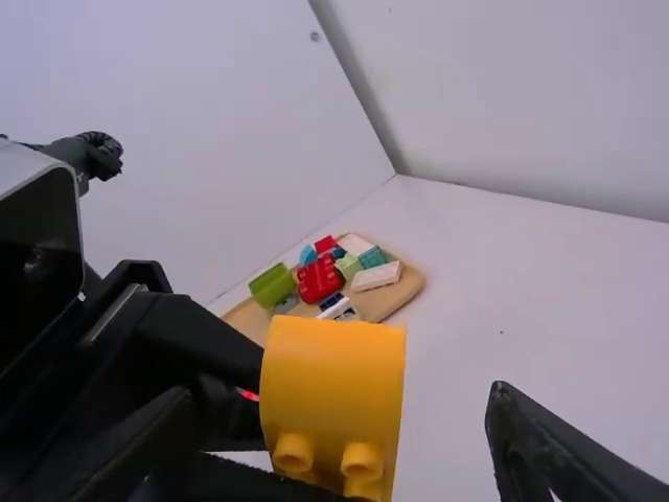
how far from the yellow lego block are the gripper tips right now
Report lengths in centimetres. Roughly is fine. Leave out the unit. 1
